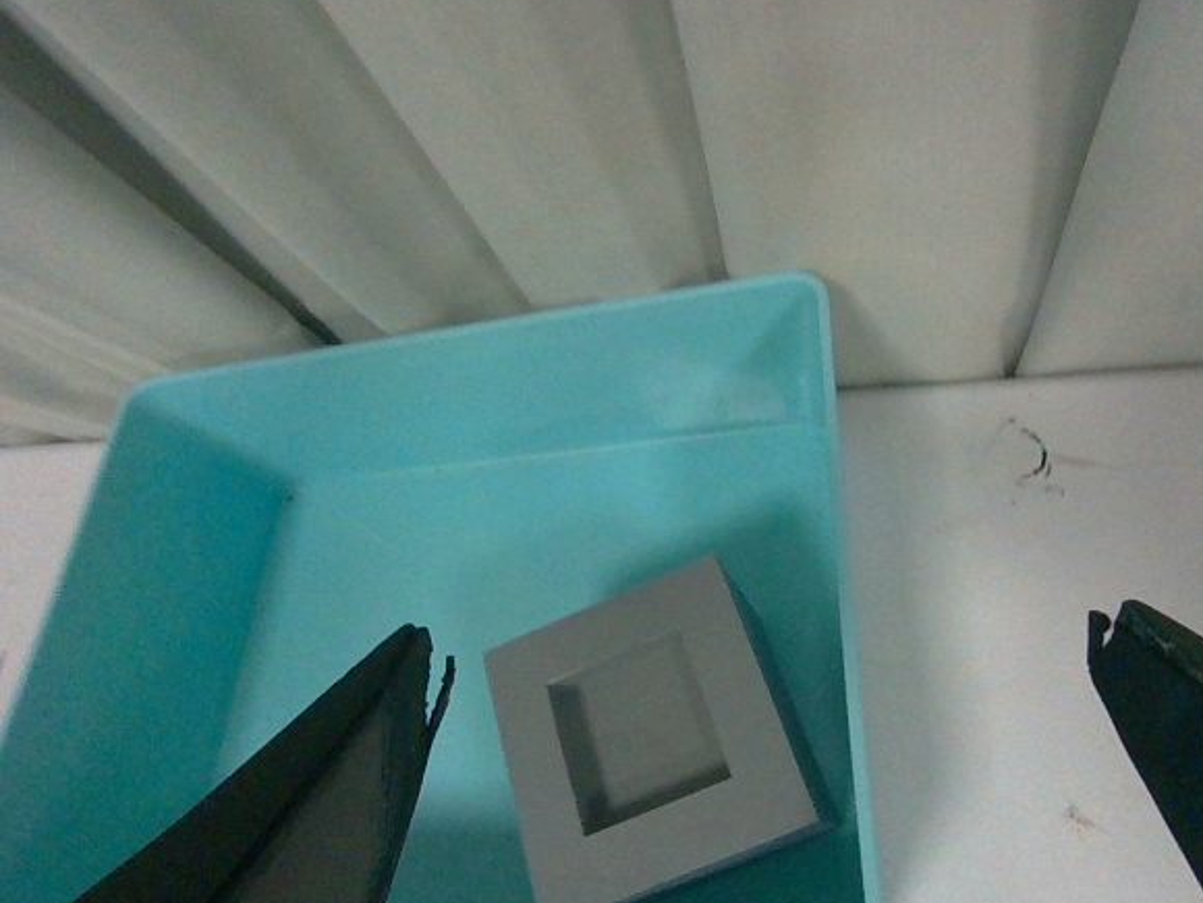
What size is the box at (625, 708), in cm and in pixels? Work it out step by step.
Real span ≈ 9.0 cm
Opposite edges: (588, 608), (688, 877)
Span in pixels = √((688 - 588)² + (877 - 608)²) = 287 px
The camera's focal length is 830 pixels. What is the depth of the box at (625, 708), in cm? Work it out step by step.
Distance = focal length · real span / span in pixels = 830 · 9.0 / 287 = 26.0 cm
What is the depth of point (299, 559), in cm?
43.2
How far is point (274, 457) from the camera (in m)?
0.429
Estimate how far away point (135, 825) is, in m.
0.343
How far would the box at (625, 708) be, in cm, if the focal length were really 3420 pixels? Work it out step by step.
Distance = focal length · real span / span in pixels = 3420 · 9.0 / 287 = 107.2 cm
